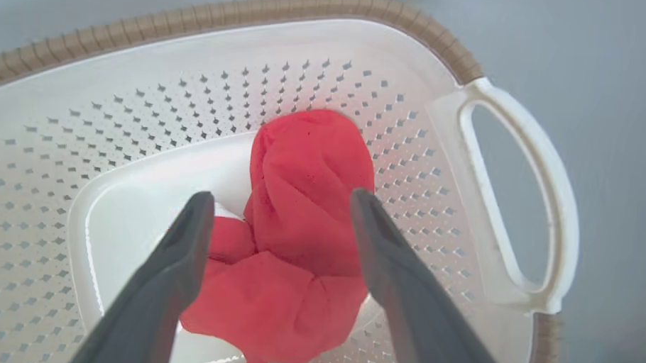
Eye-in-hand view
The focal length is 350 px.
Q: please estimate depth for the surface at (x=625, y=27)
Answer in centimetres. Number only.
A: 37.3
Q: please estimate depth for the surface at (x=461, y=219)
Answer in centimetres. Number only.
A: 24.1
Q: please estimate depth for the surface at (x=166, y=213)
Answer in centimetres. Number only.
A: 28.6
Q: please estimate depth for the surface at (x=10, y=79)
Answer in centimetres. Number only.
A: 15.3
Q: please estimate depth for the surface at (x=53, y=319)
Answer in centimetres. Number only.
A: 20.1
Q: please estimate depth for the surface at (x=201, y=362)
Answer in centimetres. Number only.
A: 26.8
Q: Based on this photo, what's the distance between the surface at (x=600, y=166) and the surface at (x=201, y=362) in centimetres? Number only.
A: 40.4
